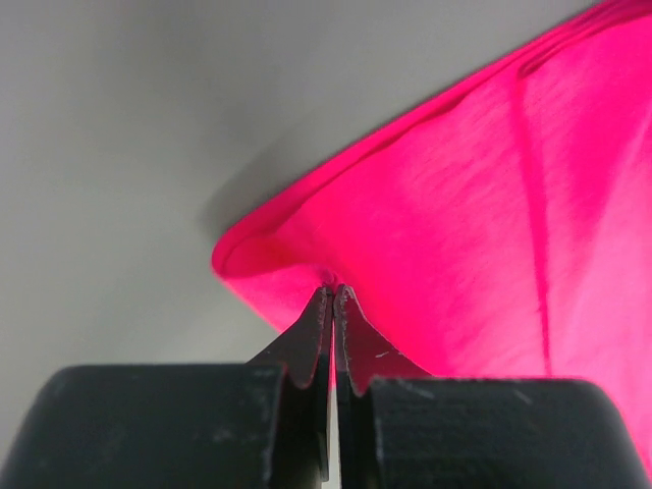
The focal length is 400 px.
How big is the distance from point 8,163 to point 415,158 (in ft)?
0.55

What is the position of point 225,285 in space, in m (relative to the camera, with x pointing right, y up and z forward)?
(-0.054, -0.021, 0.202)

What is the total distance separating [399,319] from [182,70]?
18.0cm

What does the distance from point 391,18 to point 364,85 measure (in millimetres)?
28

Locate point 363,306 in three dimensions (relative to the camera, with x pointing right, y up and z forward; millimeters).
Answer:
(19, -36, 234)

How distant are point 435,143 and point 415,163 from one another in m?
0.01

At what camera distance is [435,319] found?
0.848 ft

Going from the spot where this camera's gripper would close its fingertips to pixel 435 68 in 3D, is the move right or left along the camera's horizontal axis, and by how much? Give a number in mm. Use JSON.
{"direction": "right", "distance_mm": 46}

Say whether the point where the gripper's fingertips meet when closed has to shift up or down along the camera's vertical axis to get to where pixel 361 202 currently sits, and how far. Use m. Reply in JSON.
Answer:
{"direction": "up", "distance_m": 0.040}

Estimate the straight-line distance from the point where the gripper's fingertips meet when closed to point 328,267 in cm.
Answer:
5.6

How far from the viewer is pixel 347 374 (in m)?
0.07

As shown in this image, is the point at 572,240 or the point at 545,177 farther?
the point at 572,240

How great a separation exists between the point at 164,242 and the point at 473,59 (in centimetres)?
16.4

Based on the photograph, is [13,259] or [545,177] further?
[545,177]

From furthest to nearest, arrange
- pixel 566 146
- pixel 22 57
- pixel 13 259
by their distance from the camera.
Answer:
pixel 566 146, pixel 13 259, pixel 22 57

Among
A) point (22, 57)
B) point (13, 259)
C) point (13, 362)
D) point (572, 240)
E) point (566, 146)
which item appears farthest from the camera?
point (572, 240)

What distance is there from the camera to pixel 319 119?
174mm

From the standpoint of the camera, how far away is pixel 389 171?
192 millimetres

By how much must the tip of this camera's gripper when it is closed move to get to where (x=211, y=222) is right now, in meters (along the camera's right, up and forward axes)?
(-0.056, 0.030, 0.035)

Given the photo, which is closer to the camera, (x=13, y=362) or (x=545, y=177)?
(x=13, y=362)

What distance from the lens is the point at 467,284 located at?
25.0cm

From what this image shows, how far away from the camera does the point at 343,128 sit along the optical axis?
179 millimetres

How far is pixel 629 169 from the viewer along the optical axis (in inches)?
9.39

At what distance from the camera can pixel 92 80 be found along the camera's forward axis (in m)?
0.14

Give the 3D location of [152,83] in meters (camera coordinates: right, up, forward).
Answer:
(-0.068, 0.061, 0.149)

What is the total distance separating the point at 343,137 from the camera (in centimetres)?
18.1

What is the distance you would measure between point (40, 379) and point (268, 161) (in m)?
0.16
